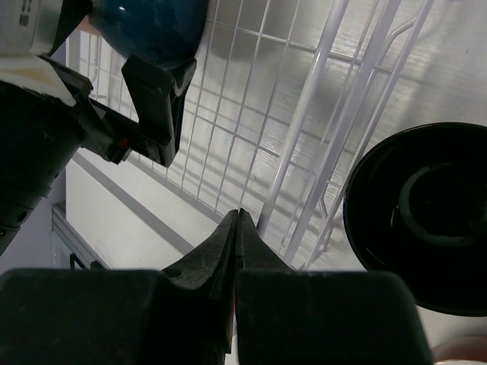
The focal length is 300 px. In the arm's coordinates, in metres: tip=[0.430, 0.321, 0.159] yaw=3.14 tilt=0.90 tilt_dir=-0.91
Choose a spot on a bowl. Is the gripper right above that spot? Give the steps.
Bowl: pixel (415, 204)
Going straight down, the gripper lands at: (346, 174)
Error right in the picture ≈ 0.058 m
Error up in the picture ≈ -0.013 m
Picture right, in the arm's axes = (cos(yaw), sin(yaw)) = (cos(3.14), sin(3.14)) = (-1.000, 0.002)
Picture up, in the arm's axes = (-sin(yaw), cos(yaw)) = (-0.002, -1.000)
Move = error right × picture right + error up × picture up = 0.058 × (-1.000, 0.002) + (-0.013) × (-0.002, -1.000) = (-0.058, 0.013) m
Goal = tip + move = (0.430, 0.321) + (-0.058, 0.013) = (0.372, 0.334) m
Distance to move = √((-0.058)² + 0.013²) = 0.059 m
Lined up (within 0.02 m)? 0.059 ≥ 0.02, so no
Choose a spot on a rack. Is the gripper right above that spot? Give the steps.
Rack: pixel (290, 93)
Going straight down, the gripper lands at: (346, 174)
Error right in the picture ≈ -0.056 m
Error up in the picture ≈ 0.071 m
Picture right, in the arm's axes = (cos(yaw), sin(yaw)) = (cos(3.14), sin(3.14)) = (-1.000, 0.002)
Picture up, in the arm's axes = (-sin(yaw), cos(yaw)) = (-0.002, -1.000)
Move = error right × picture right + error up × picture up = -0.056 × (-1.000, 0.002) + 0.071 × (-0.002, -1.000) = (0.056, -0.071) m
Goal = tip + move = (0.430, 0.321) + (0.056, -0.071) = (0.486, 0.250) m
Distance to move = √(0.056² + (-0.071)²) = 0.090 m
Lined up (within 0.02 m)? 0.090 ≥ 0.02, so no
